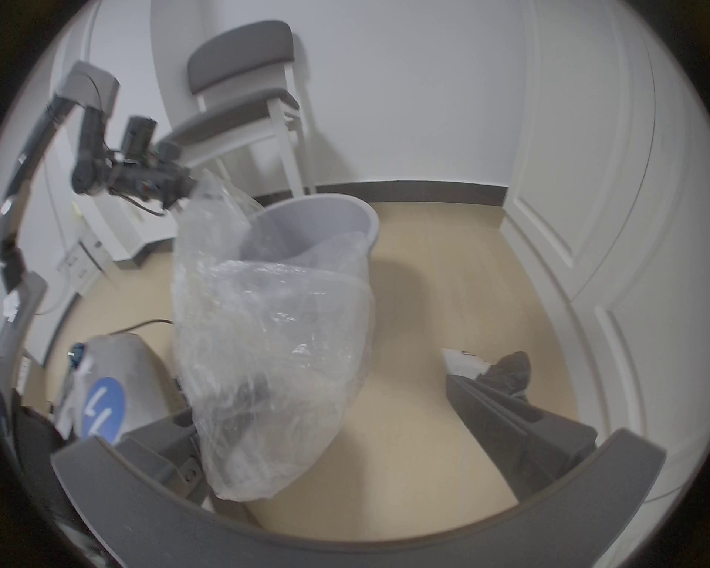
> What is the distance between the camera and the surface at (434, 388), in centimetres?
29.3 centimetres
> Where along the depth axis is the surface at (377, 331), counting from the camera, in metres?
0.384 metres
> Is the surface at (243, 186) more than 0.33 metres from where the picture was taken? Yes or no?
yes
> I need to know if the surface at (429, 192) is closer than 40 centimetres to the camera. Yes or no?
no
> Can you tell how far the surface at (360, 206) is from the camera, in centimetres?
25.7 centimetres
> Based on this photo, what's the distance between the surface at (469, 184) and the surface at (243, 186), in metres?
1.030 metres
